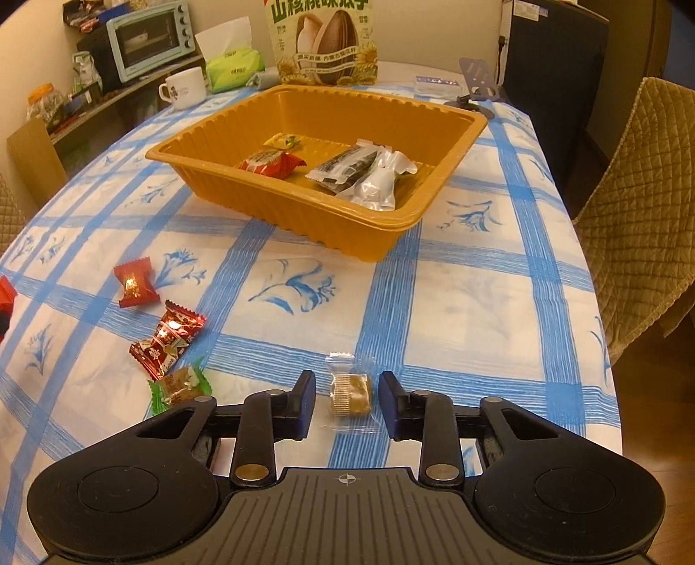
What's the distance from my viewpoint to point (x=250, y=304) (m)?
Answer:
0.215 m
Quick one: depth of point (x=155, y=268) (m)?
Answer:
0.244 m
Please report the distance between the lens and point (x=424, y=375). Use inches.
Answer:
7.0 in
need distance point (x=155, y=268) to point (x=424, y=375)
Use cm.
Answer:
22.9 cm
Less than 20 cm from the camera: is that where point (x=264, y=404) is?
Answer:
Yes
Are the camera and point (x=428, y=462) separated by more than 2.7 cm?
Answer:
Yes
